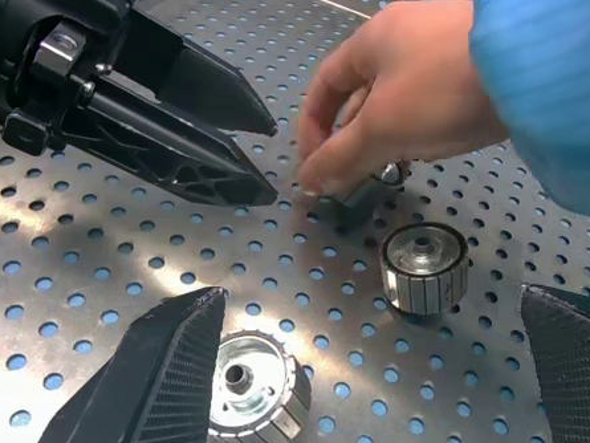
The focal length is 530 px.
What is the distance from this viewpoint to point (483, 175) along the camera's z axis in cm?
31.8

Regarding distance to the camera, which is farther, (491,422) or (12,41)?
(491,422)

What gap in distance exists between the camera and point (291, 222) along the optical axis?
25.9cm

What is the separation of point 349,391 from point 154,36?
0.170 meters

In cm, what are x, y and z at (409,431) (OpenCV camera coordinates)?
(4.4, 8.2, 19.8)

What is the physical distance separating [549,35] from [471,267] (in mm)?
165

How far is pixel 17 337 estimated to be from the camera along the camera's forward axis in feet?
0.639

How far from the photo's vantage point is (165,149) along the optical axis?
7.19 inches

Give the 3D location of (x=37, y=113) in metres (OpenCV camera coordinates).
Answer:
(-0.085, -0.036, 0.176)

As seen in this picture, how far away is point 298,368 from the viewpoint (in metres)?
0.186

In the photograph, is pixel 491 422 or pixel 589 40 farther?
pixel 491 422

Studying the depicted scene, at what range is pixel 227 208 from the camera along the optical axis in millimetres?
257

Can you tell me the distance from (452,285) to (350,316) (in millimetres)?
46

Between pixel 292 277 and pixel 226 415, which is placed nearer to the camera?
pixel 226 415

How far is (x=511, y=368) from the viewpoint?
0.226m

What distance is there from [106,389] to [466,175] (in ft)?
0.932

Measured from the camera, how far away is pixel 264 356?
182 mm

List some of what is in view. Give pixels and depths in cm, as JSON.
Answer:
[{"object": "roller", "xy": [247, 393], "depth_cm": 17.2}]
